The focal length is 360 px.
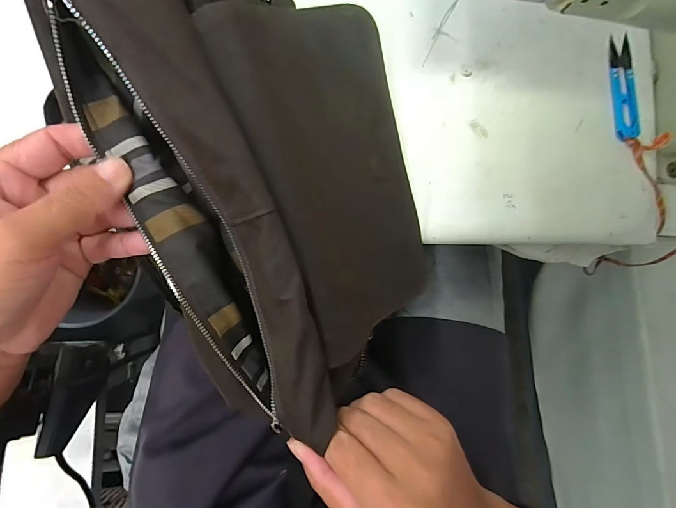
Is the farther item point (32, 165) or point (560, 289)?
point (560, 289)

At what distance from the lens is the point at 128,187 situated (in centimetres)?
20.4

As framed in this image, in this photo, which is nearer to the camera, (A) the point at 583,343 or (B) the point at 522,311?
(A) the point at 583,343

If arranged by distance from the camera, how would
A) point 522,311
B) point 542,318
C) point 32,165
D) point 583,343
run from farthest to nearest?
point 522,311
point 542,318
point 583,343
point 32,165

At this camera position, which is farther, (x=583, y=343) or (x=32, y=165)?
(x=583, y=343)

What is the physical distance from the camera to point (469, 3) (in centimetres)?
32.5

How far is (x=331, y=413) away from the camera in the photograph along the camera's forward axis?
0.221m

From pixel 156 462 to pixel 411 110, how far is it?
42.4 centimetres

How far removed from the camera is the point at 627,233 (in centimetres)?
32.2

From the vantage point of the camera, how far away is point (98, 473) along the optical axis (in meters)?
0.544

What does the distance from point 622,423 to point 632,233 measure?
469 millimetres

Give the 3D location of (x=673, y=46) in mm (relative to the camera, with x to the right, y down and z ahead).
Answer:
(303, -188, 323)

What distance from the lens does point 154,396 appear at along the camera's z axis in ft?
1.361

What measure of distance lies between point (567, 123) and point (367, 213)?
0.216 metres

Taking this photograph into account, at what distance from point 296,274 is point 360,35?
17.4cm

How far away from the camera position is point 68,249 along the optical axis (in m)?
0.213

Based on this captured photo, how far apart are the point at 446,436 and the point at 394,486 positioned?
0.047m

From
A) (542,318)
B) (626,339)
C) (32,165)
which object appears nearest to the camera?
(32,165)

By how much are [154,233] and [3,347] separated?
9.3 centimetres

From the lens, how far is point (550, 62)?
0.327 m

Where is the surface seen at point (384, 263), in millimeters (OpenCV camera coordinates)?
(35, 7, 270)

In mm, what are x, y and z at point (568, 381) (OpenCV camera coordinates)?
(469, 259, 725)

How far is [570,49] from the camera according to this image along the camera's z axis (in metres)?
0.328
